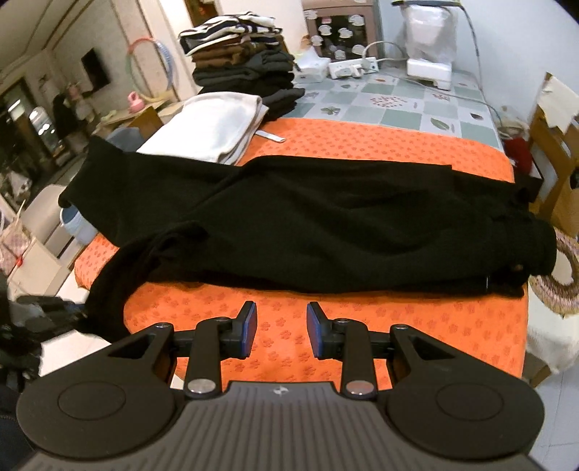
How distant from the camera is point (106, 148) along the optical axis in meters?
0.578

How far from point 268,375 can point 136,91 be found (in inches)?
151.30

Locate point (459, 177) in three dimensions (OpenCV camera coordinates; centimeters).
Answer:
(26.5, -9.8, 33.2)

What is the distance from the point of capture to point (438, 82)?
641 mm

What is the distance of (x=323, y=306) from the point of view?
315mm

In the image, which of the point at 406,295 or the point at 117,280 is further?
the point at 117,280

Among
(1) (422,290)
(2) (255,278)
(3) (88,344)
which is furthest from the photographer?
(3) (88,344)

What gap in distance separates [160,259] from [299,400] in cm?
38.2

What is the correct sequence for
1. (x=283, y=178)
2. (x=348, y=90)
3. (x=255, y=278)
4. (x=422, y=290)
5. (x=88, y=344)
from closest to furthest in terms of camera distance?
(x=422, y=290), (x=255, y=278), (x=283, y=178), (x=348, y=90), (x=88, y=344)

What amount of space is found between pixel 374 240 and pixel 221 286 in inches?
8.37

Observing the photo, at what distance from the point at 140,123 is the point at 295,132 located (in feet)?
1.621

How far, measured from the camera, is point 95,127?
346.6 centimetres

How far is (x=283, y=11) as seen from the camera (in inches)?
37.56

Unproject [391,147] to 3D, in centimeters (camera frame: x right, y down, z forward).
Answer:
(21.9, -19.3, 48.9)

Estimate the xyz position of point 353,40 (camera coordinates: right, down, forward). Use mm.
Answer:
(273, -771, 789)

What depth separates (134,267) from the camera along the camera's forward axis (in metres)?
0.391

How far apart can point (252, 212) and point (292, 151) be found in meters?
0.200

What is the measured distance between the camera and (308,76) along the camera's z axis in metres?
0.820

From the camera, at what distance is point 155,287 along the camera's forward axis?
39.1 centimetres

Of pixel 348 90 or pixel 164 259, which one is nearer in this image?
pixel 164 259

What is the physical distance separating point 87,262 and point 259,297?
1.355ft

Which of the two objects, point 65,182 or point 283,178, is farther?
point 65,182

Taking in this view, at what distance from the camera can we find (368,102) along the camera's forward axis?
65.1cm
